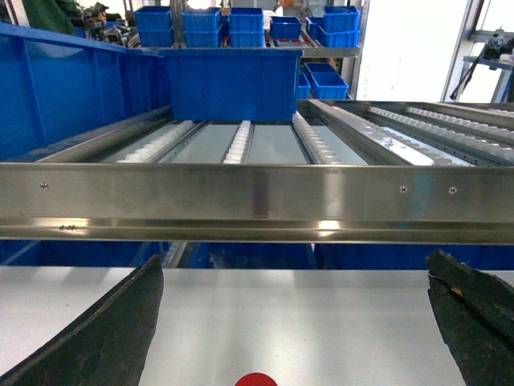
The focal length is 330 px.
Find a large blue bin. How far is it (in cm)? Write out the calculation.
Location: (258, 92)
Endpoints: (170, 84), (296, 84)
Span in pixels = 296 − 170 = 126 px
Actual span ≈ 31.3 cm
Depth = focal length × actual span / span in pixels = 330 × 31.3 / 126 = 82.0 cm
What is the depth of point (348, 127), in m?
0.68
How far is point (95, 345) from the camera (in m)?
0.07
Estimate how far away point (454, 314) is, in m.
0.09
